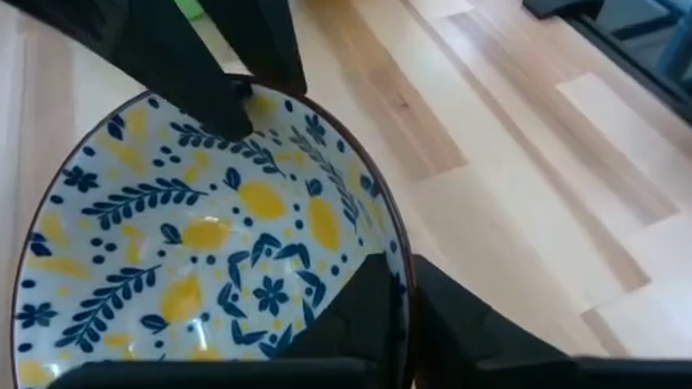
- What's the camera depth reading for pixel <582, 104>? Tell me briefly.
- Close to 27.5 centimetres.
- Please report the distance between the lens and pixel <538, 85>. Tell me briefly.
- 28.7 centimetres from the camera.
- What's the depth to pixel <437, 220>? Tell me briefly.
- 23.0 centimetres.
